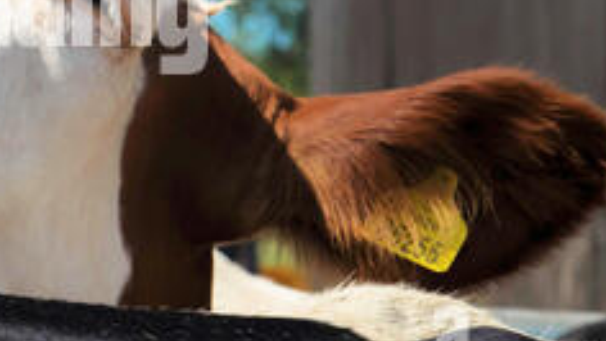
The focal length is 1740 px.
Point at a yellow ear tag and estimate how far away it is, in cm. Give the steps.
Location: (422, 224)
Edge pixels: (376, 244), (455, 203)
Apparent size = sqrt((455 - 376)^2 + (244 - 203)^2) = 89 px
True size: about 5.5 cm
Depth = focal length * true size / apparent size = 1740 * 5.5 / 89 = 107.5 cm
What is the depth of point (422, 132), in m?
1.08
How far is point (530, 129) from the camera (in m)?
1.08
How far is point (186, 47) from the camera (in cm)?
106.2
